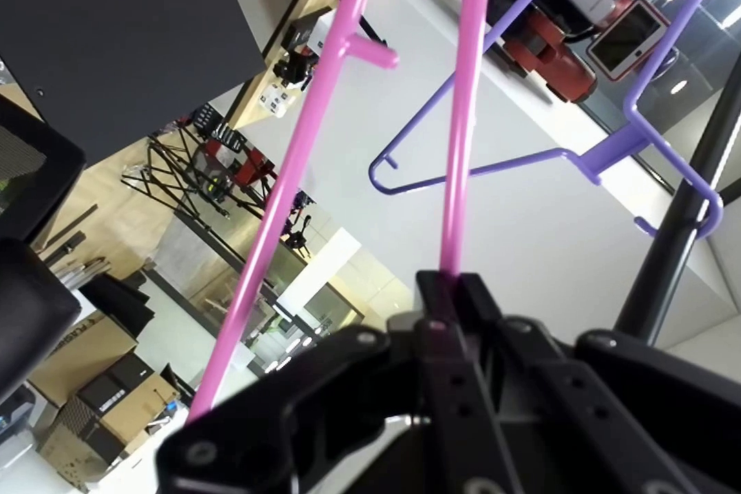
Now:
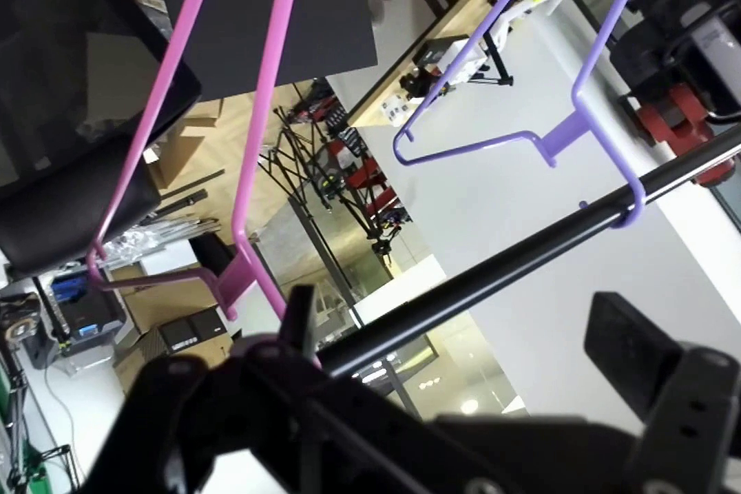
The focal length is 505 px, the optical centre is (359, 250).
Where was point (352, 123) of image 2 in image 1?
[234, 125]
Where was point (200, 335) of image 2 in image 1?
[126, 386]
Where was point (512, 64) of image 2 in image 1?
[381, 27]
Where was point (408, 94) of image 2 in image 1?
[283, 81]
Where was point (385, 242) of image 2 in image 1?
[298, 234]
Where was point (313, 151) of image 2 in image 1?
[189, 158]
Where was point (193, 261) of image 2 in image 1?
[91, 310]
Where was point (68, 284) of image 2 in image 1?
out of view
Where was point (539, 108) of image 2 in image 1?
[415, 65]
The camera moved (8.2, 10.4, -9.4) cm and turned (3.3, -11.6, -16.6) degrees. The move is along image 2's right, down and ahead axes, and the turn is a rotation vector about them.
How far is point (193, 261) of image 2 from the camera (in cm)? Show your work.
Same point in image 1: (91, 310)
Lens distortion: small
With the camera's turn undone = (91, 310) rotated by (-3.3, 11.6, 16.6) degrees = (200, 274)
Shift in y = 274 - 261 = 13 px
Pixels from centre = 274 - 250 = 24 px
Depth = (focal length * move down - pixels from centre * move ahead) / shift = (505 * 10.4 - 24 * (-9.4)) / 13 = (5252 - (-225.6)) / 13 = 5477.6 / 13 = 421.4 cm
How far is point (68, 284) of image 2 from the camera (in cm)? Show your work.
Same point in image 1: out of view, so can't triangulate
Depth by eye ≈ 319.0 cm
